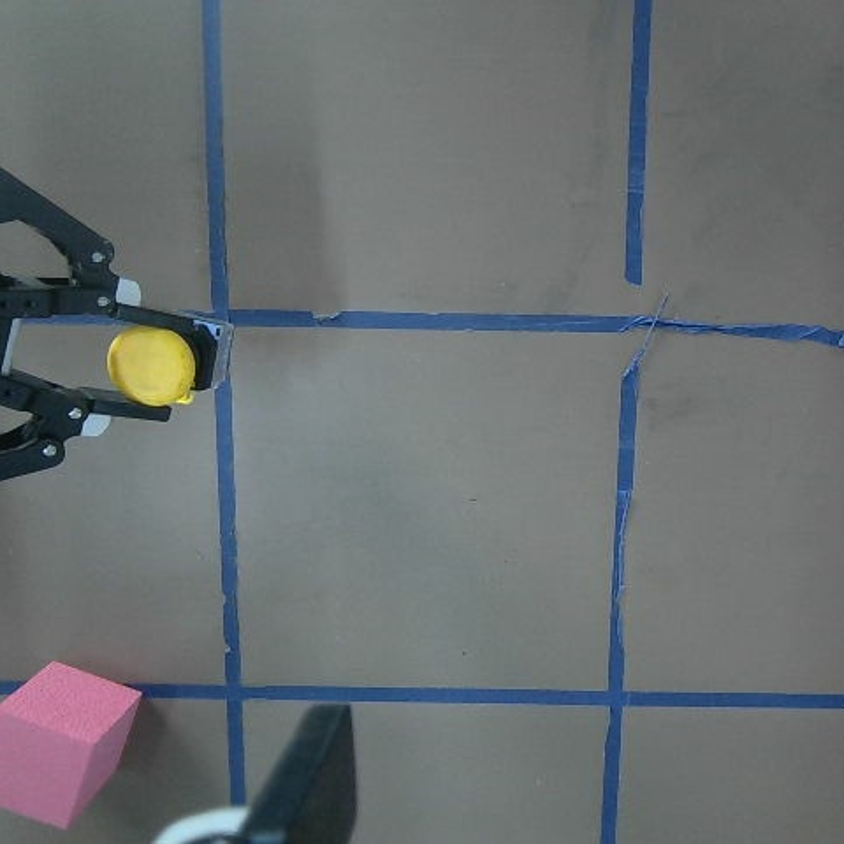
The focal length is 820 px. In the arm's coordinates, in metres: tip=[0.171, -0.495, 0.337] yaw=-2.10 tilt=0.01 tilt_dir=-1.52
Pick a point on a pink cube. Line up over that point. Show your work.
Pink cube: at (58, 730)
Where the gripper would land: (555, 466)
Offset right in the picture ≈ -0.285 m
Offset up in the picture ≈ -0.137 m
Picture right, in the arm's axes = (cos(yaw), sin(yaw)) = (cos(-2.10), sin(-2.10)) = (-0.505, -0.863)
Picture up, in the arm's axes = (-sin(yaw), cos(yaw)) = (0.863, -0.505)
Move = offset right × picture right + offset up × picture up = -0.285 × (-0.505, -0.863) + (-0.137) × (0.863, -0.505) = (0.026, 0.315) m
New position = tip + move = (0.171, -0.495) + (0.026, 0.315) = (0.197, -0.180) m
Distance to move = √(0.026² + 0.315²) = 0.316 m
Lined up to begin with (within 0.02 m)? 0.316 ≥ 0.02, so no
